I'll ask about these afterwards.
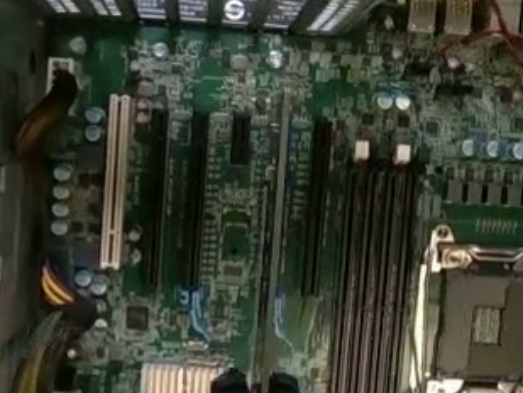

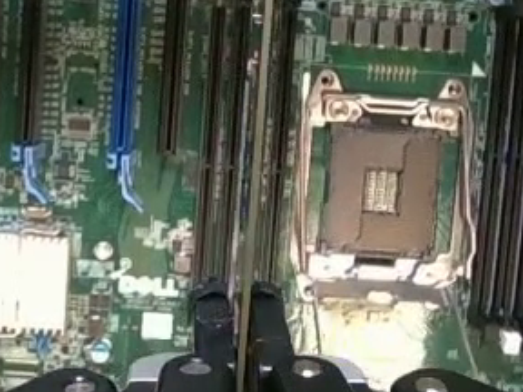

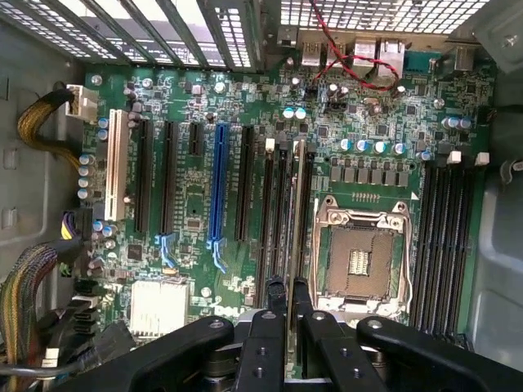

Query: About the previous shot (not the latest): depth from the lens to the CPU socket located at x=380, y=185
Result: around 32.4 cm
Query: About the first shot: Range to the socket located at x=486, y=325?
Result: around 35.8 cm
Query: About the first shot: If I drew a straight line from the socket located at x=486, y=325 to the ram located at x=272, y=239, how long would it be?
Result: around 12.2 cm
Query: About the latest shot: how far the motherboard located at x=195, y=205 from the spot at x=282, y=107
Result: around 10.4 cm
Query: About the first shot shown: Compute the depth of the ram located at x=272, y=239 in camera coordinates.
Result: around 34.3 cm
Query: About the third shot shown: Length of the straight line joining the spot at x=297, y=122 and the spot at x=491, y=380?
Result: around 20.7 cm
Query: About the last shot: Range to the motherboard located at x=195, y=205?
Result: around 26.0 cm
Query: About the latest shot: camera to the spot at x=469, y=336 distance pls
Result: around 24.9 cm
